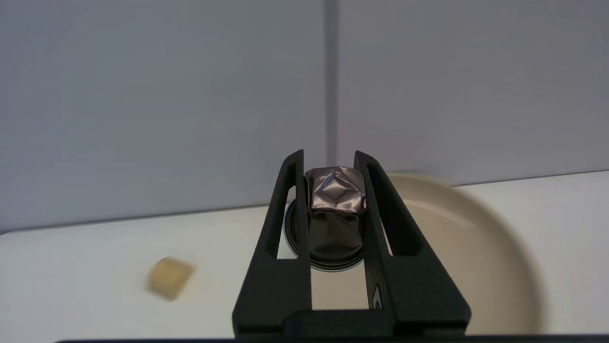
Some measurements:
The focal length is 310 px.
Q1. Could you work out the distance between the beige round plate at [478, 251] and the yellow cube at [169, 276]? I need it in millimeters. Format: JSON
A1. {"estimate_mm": 311}

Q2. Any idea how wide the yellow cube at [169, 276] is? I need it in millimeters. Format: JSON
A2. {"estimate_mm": 36}

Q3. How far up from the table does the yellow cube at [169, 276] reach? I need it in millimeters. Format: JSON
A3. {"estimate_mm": 19}

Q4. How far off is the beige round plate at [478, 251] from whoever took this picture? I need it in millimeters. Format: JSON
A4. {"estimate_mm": 309}

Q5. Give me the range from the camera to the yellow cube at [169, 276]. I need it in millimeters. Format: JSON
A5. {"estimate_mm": 301}

